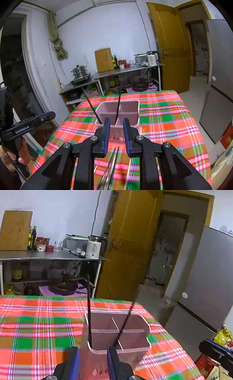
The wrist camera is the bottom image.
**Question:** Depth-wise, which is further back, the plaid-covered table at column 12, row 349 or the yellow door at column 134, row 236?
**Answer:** The yellow door is further away.

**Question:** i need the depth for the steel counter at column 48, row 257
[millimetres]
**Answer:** It's roughly 1197 mm from the lens.

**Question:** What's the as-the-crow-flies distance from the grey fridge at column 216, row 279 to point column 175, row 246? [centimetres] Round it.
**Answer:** My estimate is 286 cm.

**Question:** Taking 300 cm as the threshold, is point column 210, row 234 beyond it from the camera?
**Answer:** No

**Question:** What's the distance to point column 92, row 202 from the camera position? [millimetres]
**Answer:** Close to 1666 mm.

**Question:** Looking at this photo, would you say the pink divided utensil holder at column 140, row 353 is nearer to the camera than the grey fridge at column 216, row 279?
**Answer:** Yes

